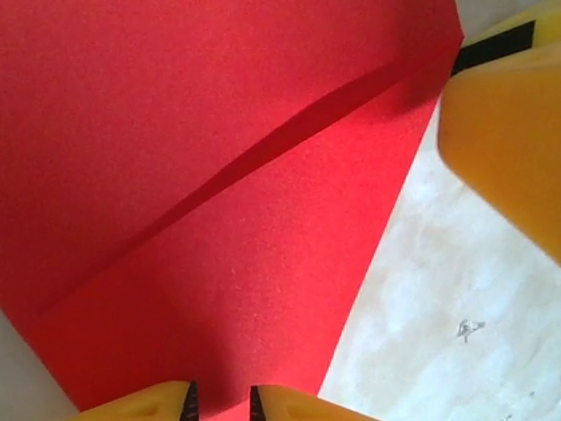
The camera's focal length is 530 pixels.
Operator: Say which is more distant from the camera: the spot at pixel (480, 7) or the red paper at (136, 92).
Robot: the spot at pixel (480, 7)
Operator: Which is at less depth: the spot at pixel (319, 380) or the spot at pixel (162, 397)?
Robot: the spot at pixel (162, 397)
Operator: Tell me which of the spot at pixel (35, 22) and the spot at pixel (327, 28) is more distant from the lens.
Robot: the spot at pixel (327, 28)
